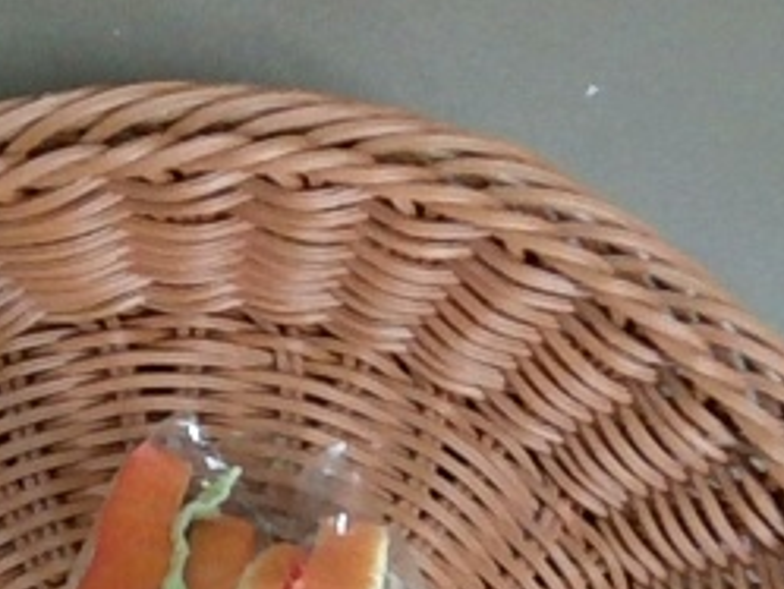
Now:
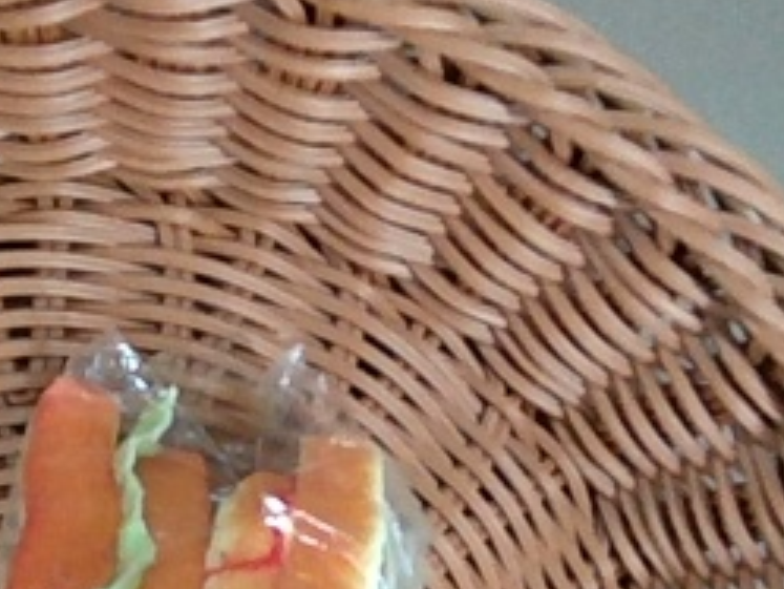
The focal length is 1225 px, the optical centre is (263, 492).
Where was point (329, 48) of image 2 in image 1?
[431, 235]
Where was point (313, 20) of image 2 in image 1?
[421, 216]
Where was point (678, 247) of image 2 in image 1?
[710, 399]
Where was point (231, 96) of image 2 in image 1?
[347, 261]
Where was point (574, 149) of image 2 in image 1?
[628, 320]
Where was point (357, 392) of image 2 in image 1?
[435, 493]
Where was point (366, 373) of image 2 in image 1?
[443, 477]
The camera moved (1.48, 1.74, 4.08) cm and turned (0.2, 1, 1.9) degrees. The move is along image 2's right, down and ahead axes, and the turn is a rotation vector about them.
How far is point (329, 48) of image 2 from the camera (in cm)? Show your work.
In image 1: (431, 235)
Lens distortion: small
Corrected for the turn = (431, 235) rotated by (-0.2, -1, -1.9) degrees = (401, 235)
Disparity in y = 235 - 48 = 187 px
Pixels from centre = 235 - 492 = -257 px
Depth = (focal length × move down - pixels from centre × move ahead) / disparity = (1225 × 1.74 - (-257) × 4.08) / 187 = (2131.5 - (-1048.56)) / 187 = 3180.06 / 187 = 17.0 cm
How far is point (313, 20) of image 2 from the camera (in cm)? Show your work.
In image 1: (421, 216)
Lens distortion: small
Corrected for the turn = (421, 216) rotated by (-0.2, -1, -1.9) degrees = (390, 216)
Disparity in y = 216 - 20 = 196 px
Pixels from centre = 216 - 492 = -276 px
Depth = (focal length × move down - pixels from centre × move ahead) / disparity = (1225 × 1.74 - (-276) × 4.08) / 196 = (2131.5 - (-1126.08)) / 196 = 3257.58 / 196 = 16.6 cm
